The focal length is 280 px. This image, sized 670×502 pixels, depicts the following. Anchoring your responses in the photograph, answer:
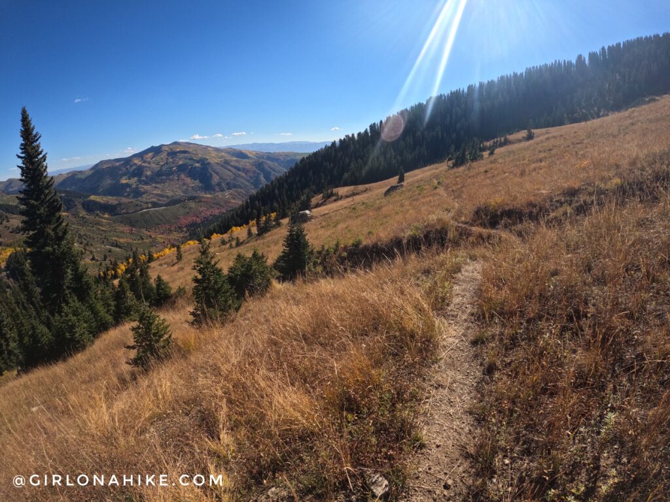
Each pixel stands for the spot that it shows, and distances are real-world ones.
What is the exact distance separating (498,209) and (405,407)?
434 inches

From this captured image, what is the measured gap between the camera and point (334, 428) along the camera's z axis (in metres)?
2.59

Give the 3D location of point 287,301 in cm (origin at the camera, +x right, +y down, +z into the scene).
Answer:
(-119, 127, 704)

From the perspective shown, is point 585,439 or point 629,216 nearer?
point 585,439

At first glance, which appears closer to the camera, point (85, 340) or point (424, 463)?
point (424, 463)

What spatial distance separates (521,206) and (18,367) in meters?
32.4

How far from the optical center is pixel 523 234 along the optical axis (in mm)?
6391

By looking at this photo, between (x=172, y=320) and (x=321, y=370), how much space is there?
10.5 metres

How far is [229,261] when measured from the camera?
119 feet

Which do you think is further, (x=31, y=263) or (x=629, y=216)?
(x=31, y=263)

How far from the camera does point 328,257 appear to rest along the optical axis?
18.8 metres

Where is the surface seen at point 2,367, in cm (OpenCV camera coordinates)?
(-3818, 1340, 3228)

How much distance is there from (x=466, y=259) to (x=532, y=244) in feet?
4.29

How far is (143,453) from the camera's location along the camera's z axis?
292 cm

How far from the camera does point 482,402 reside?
2.67 metres

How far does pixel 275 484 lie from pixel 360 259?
41.6 feet

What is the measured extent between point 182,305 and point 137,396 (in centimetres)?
1381

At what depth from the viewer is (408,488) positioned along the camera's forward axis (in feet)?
7.05

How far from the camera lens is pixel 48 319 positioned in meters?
23.5

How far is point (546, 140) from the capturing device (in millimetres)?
38219

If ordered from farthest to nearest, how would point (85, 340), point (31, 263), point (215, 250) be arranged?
point (215, 250), point (31, 263), point (85, 340)

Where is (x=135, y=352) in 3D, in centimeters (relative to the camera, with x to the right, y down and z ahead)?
(-682, 348, 962)

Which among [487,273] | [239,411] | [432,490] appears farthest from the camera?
[487,273]
